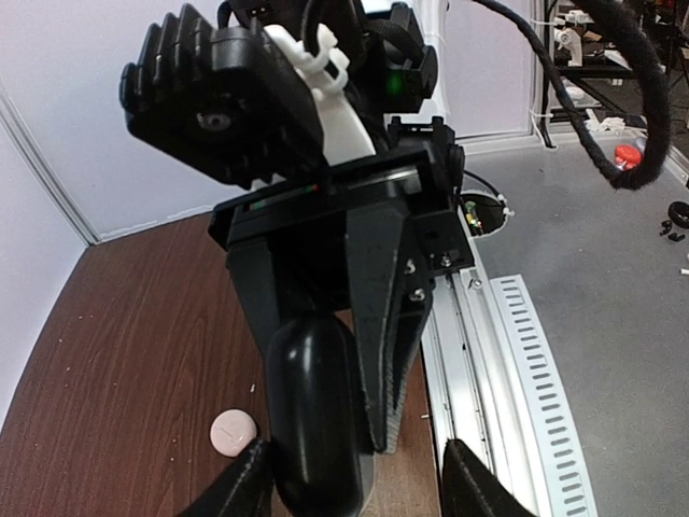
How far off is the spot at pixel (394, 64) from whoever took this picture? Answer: It's roughly 20.7 centimetres from the lens.
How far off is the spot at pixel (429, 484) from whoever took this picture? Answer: It's roughly 26.8 centimetres from the lens.
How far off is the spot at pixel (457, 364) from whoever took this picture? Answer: It's roughly 33.9 centimetres from the lens.
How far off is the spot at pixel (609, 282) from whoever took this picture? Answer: It's roughly 35.1 centimetres from the lens.
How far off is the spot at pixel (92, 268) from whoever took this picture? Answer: It's roughly 62.4 centimetres from the lens.
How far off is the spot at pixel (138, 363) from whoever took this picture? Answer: It's roughly 42.6 centimetres from the lens.
